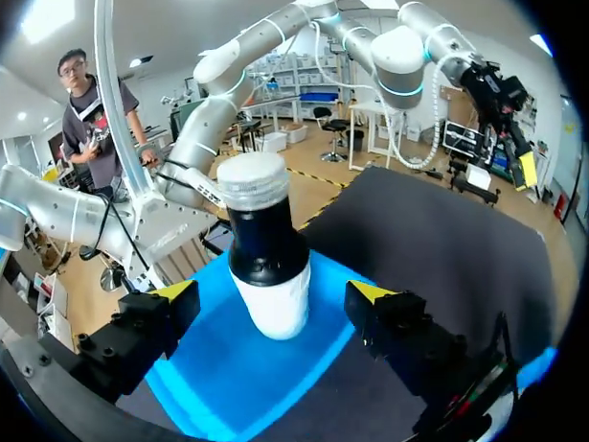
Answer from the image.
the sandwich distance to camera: Can't see any sandwich.
line length the spot at (361, 305) to the bottle at (265, 248): 0.066 m.
the spot at (198, 375) camera range: 0.164 m.
